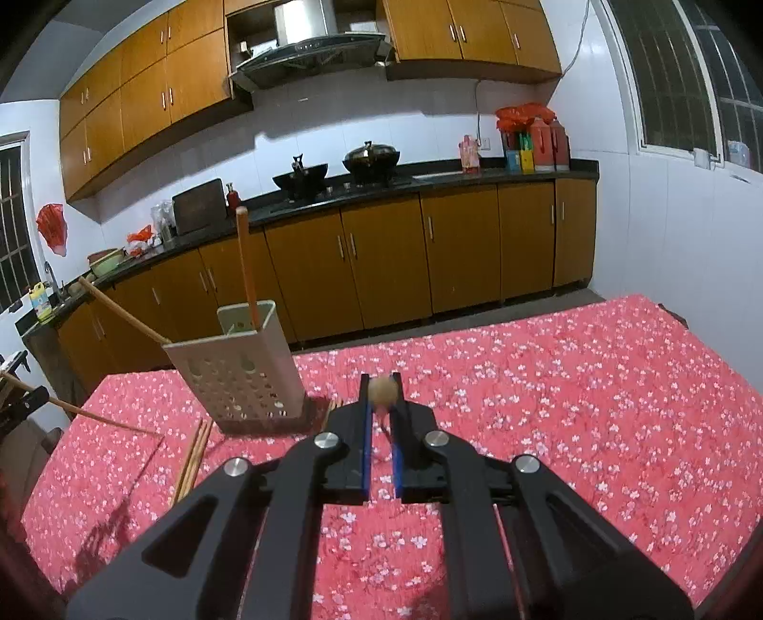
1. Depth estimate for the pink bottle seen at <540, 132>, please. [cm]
134.0
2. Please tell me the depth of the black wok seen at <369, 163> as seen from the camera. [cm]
140.0
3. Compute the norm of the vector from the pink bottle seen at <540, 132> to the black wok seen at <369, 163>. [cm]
107.4
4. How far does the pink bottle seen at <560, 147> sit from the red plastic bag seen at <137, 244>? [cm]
300.3
